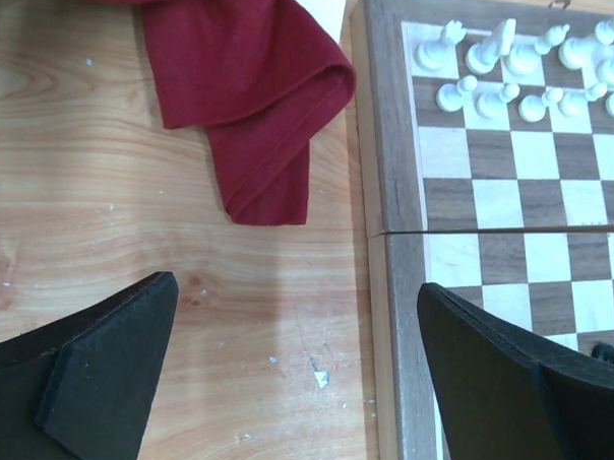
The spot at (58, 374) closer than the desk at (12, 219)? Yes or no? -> Yes
